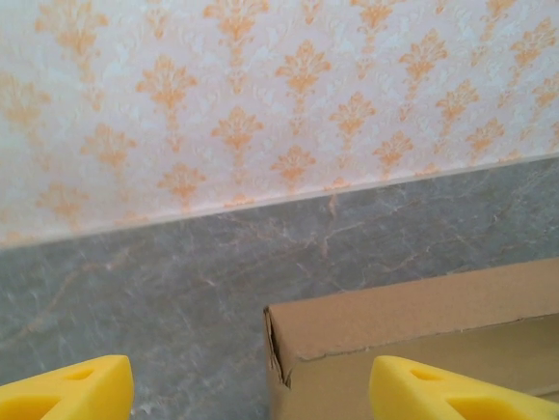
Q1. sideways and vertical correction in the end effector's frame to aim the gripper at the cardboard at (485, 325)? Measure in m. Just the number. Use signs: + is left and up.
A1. (-0.116, -0.050)

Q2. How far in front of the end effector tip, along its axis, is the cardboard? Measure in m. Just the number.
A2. 0.080

